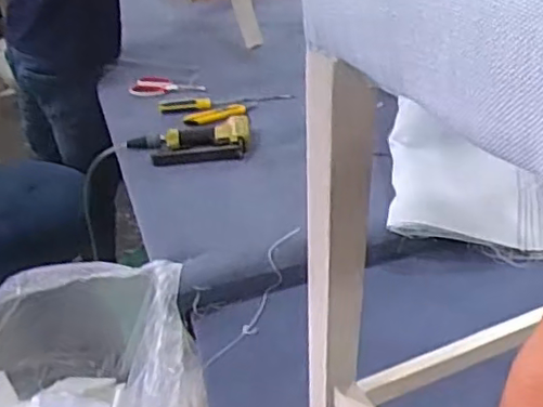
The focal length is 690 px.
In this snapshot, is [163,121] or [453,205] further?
[163,121]

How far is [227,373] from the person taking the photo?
993 mm

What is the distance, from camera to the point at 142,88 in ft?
5.64

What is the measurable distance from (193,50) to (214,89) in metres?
0.20

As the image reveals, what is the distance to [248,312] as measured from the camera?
1083 millimetres

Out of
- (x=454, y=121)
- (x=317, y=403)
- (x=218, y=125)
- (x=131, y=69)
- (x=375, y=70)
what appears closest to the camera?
(x=454, y=121)

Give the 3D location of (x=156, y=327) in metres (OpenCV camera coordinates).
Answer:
(-0.174, 0.188, 1.050)

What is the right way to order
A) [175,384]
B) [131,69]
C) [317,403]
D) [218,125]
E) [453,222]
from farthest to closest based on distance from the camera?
1. [131,69]
2. [218,125]
3. [453,222]
4. [175,384]
5. [317,403]

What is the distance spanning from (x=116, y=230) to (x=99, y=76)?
452 mm

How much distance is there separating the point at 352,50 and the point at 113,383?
3.687 ft

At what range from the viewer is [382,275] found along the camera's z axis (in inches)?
45.62

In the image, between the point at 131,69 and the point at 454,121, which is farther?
the point at 131,69

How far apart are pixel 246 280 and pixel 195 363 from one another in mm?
150

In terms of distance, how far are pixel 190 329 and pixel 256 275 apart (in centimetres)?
13.4

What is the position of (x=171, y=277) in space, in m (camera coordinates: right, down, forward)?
(-0.159, 0.119, 1.105)

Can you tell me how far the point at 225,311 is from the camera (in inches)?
42.68

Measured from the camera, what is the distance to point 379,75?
1.415 feet

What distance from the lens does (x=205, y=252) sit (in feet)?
3.68

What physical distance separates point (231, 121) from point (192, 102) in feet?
0.51

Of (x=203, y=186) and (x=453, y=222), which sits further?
(x=203, y=186)

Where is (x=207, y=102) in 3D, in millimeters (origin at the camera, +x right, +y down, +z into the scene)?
(-147, -233, 1591)

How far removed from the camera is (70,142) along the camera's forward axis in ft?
6.04

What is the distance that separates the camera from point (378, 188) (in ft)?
4.00
